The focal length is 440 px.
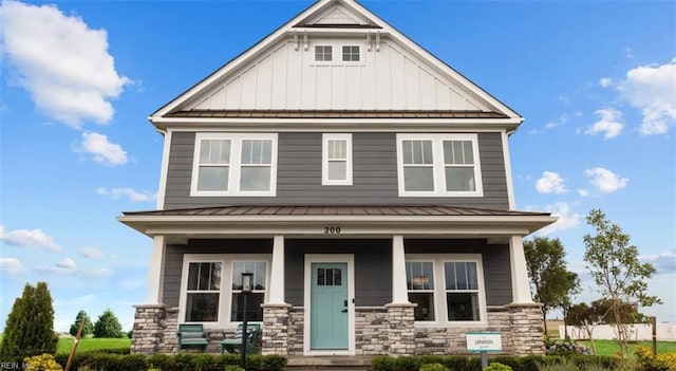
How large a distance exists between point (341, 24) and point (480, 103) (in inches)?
194

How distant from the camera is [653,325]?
385 inches

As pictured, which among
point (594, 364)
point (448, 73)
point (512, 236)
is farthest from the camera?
point (448, 73)

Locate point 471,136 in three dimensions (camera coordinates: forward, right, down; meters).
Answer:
(12.55, 3.81, -1.38)

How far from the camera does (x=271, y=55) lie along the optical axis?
13.6m

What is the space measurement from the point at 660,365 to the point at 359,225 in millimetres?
6600

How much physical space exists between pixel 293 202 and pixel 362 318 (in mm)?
3494

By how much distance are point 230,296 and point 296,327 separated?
6.08ft

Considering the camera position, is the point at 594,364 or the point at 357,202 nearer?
the point at 594,364

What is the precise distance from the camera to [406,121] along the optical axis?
40.3 ft

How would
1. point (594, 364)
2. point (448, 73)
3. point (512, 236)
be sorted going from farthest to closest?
1. point (448, 73)
2. point (512, 236)
3. point (594, 364)

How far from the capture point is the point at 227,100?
43.0 ft

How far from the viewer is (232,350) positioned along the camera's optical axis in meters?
10.2

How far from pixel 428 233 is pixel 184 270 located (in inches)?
246

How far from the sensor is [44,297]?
8.78 meters

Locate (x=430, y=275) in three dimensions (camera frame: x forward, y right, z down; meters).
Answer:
(11.45, 2.40, 2.33)

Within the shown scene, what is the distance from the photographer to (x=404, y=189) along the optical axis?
474 inches

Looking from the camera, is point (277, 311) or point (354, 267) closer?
point (277, 311)

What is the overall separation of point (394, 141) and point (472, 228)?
348cm

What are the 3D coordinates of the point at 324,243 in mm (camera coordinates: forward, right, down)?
(11422, -342, 1507)

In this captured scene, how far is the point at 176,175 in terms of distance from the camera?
472 inches

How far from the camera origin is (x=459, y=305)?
36.9ft

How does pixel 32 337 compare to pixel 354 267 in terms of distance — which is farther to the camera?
pixel 354 267
